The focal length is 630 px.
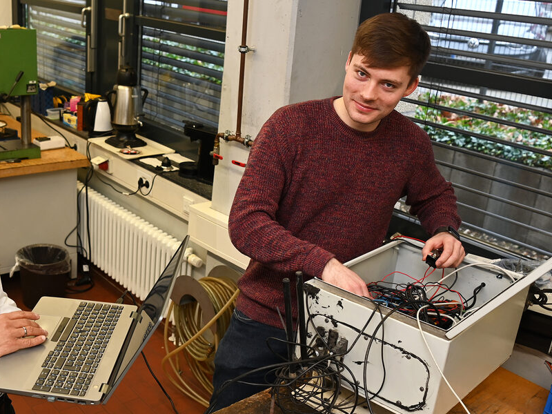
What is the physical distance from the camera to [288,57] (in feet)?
7.40

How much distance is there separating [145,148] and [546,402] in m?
2.53

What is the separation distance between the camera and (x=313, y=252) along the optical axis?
4.54ft

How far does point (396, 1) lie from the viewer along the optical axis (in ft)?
7.91

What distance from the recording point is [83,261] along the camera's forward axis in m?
3.80

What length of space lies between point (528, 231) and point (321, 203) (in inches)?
39.2

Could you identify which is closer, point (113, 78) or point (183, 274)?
point (183, 274)

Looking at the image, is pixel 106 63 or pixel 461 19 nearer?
pixel 461 19

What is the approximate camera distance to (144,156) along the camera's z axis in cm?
341

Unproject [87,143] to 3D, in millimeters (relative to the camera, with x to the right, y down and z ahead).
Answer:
(-1112, -374, 3684)

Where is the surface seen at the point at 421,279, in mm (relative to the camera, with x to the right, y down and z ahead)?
(367, 183, 1626)

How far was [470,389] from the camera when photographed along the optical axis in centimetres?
140

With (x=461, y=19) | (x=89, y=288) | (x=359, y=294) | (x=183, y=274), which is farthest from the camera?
(x=89, y=288)

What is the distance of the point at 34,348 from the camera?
1.45 meters

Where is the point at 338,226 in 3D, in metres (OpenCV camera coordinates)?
(0.15, 0.05, 1.57)

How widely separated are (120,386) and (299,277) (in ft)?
6.07

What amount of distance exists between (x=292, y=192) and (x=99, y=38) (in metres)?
2.87

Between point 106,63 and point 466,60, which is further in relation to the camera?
point 106,63

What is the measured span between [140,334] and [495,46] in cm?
155

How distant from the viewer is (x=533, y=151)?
2.15 meters

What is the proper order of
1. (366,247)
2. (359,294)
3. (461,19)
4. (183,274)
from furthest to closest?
(183,274) → (461,19) → (366,247) → (359,294)

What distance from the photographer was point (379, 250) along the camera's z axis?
1562 millimetres

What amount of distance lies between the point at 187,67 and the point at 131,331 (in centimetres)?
226
